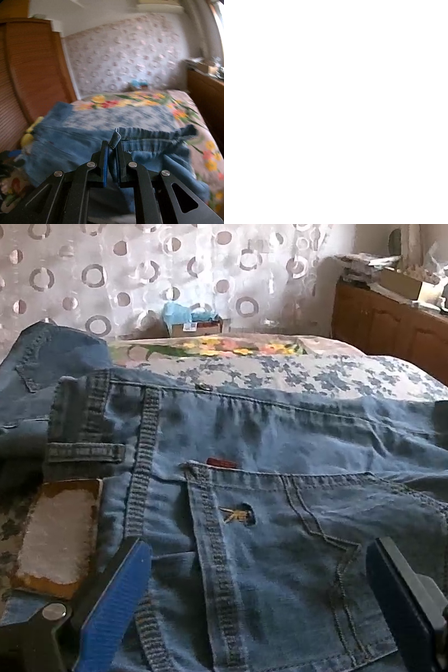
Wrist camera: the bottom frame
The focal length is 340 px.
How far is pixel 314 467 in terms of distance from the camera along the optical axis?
0.26m

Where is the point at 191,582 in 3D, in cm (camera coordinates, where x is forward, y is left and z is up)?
(17.4, 1.9, -7.1)

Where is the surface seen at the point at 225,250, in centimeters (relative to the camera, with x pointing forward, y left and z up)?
(185.6, 1.9, 120.2)

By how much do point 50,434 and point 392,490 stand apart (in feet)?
0.81

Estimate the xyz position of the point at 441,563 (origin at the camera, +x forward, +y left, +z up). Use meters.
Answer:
(0.175, -0.134, -0.073)

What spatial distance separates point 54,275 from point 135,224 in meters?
0.55

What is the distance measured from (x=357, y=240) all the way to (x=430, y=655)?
2547 millimetres

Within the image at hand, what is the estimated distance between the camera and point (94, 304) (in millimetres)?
1826

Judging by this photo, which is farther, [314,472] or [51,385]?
[51,385]

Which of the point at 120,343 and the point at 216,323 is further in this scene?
the point at 216,323

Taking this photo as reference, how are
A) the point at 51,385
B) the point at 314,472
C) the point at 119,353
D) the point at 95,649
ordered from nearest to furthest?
the point at 95,649
the point at 314,472
the point at 51,385
the point at 119,353

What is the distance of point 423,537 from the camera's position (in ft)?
0.62

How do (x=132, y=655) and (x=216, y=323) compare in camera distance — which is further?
(x=216, y=323)

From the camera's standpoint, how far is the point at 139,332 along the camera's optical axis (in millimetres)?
2006

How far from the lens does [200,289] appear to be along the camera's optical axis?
6.456 ft

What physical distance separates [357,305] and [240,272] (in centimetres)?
76.8

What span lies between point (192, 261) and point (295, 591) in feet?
6.85

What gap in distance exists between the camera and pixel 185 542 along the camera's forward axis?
0.19 metres

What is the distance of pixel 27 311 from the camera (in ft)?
5.63

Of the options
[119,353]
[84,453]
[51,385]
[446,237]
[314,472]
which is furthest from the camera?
[446,237]

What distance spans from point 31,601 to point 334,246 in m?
2.43

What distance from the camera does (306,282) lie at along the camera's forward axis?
2.04m

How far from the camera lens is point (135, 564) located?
0.10 metres
